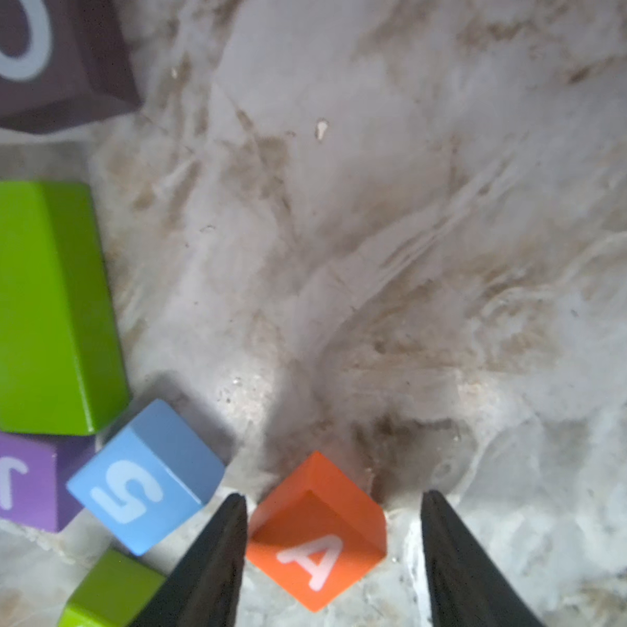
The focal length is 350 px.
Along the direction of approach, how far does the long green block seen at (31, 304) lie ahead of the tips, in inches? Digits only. 0.5
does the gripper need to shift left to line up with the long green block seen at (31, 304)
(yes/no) yes
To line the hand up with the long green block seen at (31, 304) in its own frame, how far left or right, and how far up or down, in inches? left by 2.9, up by 2.0
